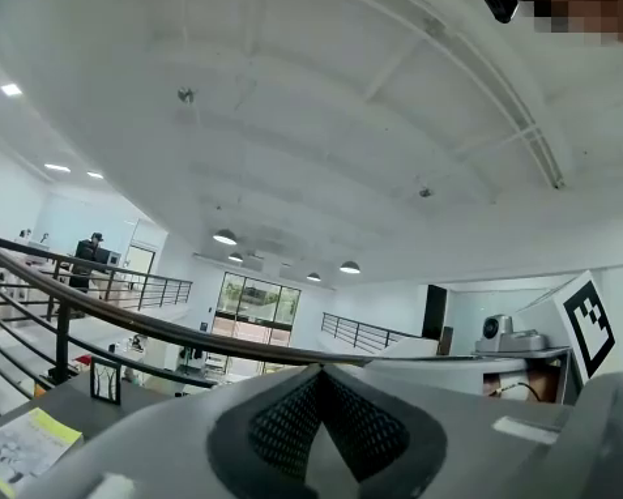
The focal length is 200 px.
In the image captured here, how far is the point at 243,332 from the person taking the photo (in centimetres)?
774.3

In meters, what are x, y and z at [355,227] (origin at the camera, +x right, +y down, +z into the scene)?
(1.202, -0.600, 5.285)

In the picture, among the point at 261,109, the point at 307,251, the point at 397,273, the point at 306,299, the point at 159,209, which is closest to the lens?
the point at 261,109

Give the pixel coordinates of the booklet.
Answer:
(20, 444)

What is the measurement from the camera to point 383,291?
6.066 metres

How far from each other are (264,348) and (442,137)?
3217 mm

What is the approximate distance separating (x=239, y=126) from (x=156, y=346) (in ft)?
26.985

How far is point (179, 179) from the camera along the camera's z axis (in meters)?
4.026

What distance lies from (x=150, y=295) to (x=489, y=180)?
26.560ft

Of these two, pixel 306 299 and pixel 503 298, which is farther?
pixel 306 299

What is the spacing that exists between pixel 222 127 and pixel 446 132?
3.467m

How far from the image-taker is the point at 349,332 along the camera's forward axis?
6.540m

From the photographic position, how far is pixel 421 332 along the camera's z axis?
13.941 feet

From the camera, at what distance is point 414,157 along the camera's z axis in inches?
110.05

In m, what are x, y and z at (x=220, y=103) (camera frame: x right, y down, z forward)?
(-1.404, -2.261, 2.577)

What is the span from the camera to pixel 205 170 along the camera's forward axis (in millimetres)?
4228

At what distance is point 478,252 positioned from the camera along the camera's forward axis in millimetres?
3063
